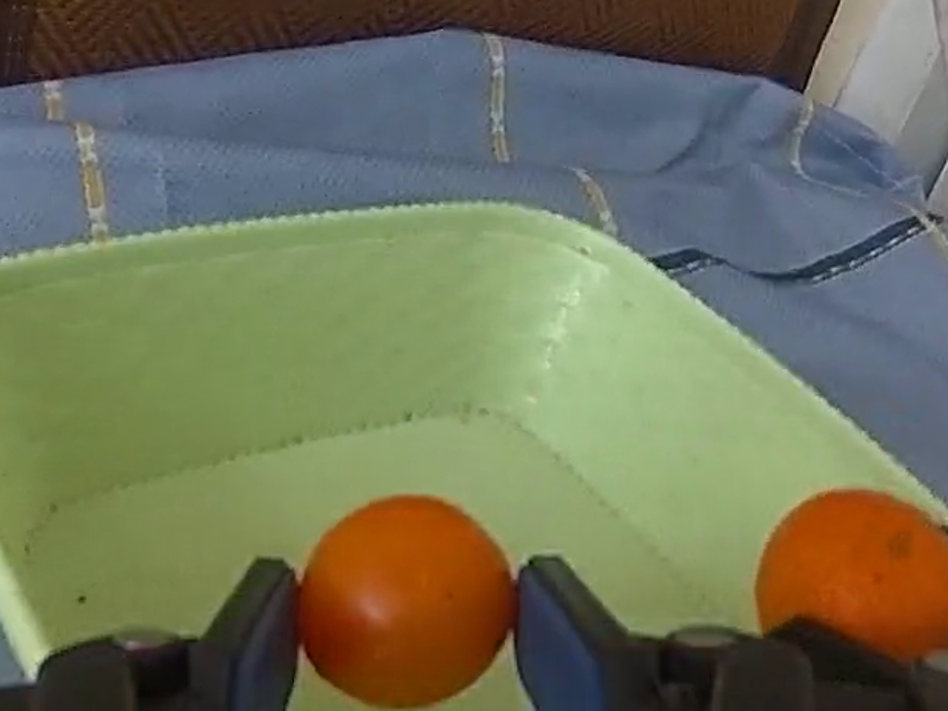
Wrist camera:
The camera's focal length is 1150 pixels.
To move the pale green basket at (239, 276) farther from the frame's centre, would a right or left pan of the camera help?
right

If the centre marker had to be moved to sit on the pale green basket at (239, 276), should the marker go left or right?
left

